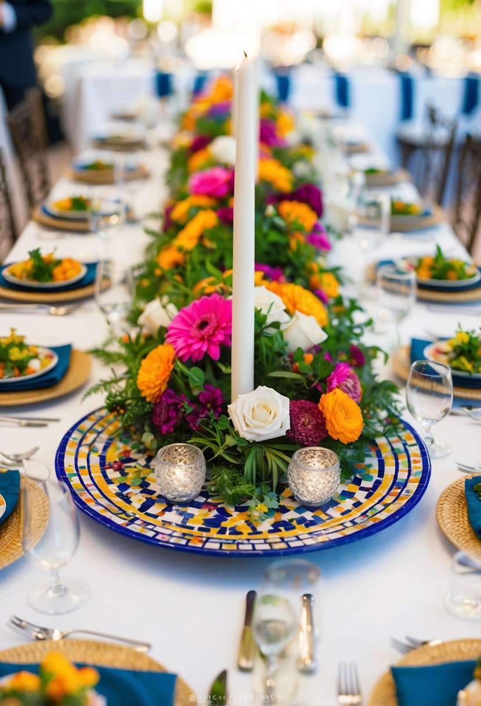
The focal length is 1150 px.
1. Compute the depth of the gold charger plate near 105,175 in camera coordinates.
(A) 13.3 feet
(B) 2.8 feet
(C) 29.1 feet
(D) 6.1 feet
(A)
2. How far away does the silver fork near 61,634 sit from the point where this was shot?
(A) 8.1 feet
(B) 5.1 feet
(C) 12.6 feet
(B)
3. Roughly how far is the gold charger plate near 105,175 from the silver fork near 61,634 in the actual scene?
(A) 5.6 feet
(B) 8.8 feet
(B)
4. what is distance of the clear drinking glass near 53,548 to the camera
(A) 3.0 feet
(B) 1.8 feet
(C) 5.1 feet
(C)
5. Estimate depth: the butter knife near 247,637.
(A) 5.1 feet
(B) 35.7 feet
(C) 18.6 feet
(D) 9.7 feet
(A)
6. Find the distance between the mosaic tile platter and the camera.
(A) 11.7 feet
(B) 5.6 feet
(B)
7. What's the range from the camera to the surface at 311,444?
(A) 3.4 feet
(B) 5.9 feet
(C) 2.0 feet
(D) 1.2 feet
(B)
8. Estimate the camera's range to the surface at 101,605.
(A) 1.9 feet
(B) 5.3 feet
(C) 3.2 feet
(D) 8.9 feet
(B)
